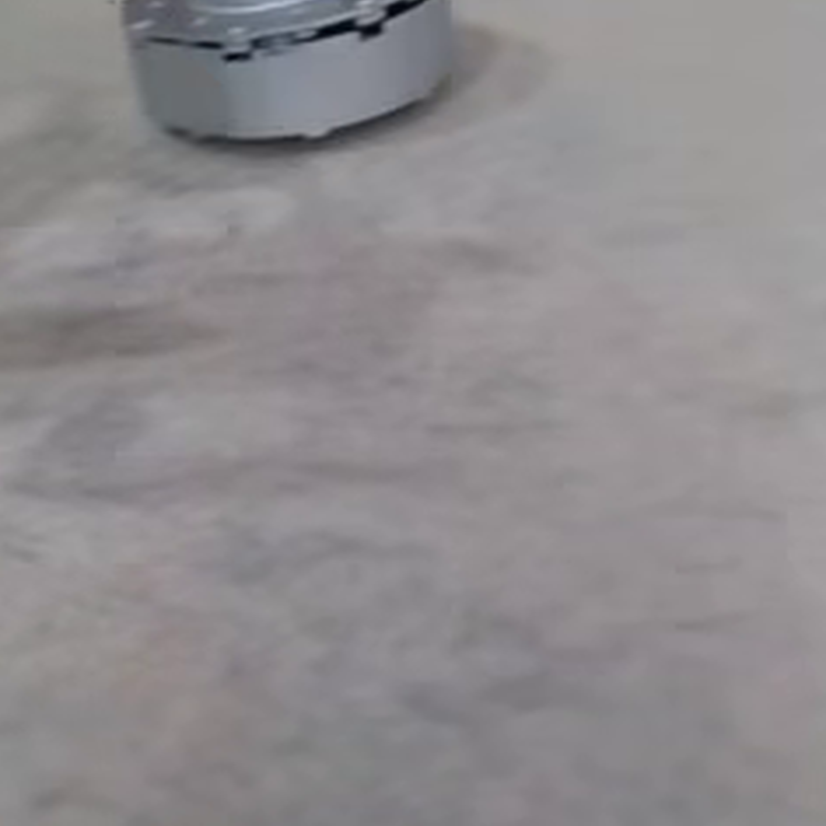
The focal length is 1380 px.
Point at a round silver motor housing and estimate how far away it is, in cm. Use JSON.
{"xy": [288, 26], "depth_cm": 35.9}
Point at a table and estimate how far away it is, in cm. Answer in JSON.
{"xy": [691, 411], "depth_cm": 25.4}
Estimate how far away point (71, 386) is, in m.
0.304
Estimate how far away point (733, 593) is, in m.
0.217
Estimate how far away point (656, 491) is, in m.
0.239
